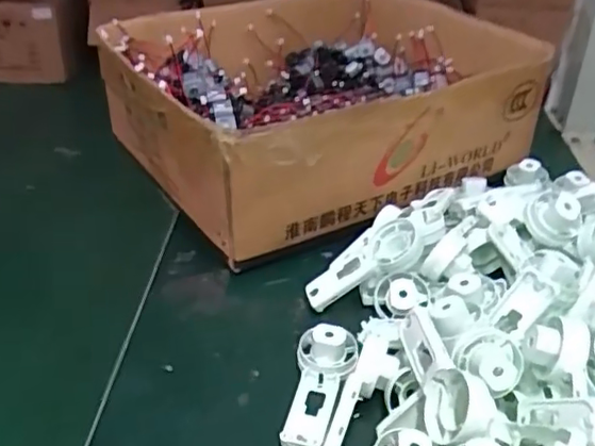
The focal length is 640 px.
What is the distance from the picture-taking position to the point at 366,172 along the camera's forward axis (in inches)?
21.11

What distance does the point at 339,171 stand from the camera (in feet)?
1.69

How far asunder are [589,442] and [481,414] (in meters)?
0.05

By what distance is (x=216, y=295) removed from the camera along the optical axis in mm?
501

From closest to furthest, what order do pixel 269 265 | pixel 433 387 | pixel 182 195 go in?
pixel 433 387
pixel 269 265
pixel 182 195

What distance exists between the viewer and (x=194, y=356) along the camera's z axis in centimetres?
44.2

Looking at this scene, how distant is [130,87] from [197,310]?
244mm

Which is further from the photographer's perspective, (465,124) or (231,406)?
(465,124)

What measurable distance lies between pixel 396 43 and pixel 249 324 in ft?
1.41

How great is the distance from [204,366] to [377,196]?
217 mm

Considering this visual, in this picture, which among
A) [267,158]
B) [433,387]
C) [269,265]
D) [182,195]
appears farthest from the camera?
[182,195]

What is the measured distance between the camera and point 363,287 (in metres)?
0.47

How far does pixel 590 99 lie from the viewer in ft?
2.40

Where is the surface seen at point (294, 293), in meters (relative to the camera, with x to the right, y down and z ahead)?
(-0.003, 0.055, 0.500)

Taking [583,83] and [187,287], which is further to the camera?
[583,83]

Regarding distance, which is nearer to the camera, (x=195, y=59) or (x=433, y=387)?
(x=433, y=387)

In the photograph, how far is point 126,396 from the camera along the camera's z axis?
414 millimetres

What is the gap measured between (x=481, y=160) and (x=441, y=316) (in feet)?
0.88

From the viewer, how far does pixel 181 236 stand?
56.5 cm

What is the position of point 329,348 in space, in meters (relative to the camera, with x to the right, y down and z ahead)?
(0.021, 0.083, 0.422)

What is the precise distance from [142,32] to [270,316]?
0.39 metres

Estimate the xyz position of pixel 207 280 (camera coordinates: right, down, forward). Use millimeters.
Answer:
(-72, 46, 515)

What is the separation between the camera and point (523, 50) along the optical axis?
64.1 cm
